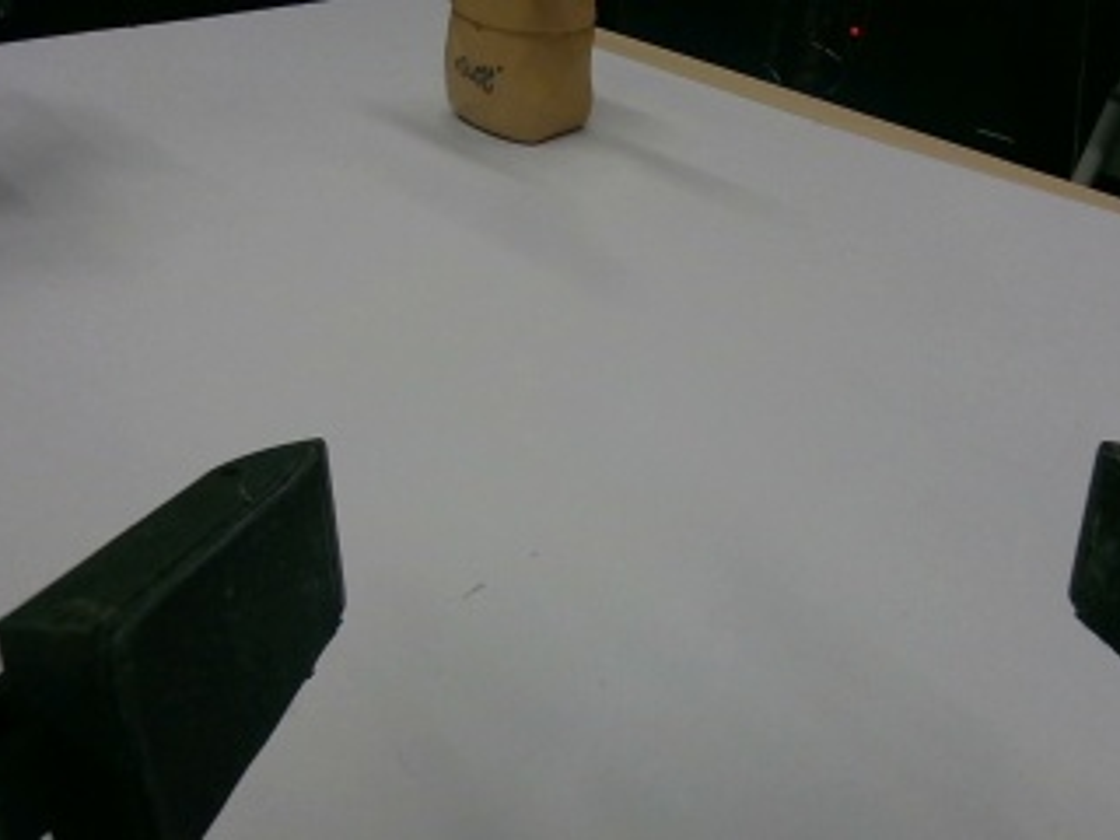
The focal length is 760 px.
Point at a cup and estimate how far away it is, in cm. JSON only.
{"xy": [523, 68], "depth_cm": 39.1}
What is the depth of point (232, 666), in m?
0.067
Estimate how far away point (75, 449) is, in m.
0.223
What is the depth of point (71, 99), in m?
0.417
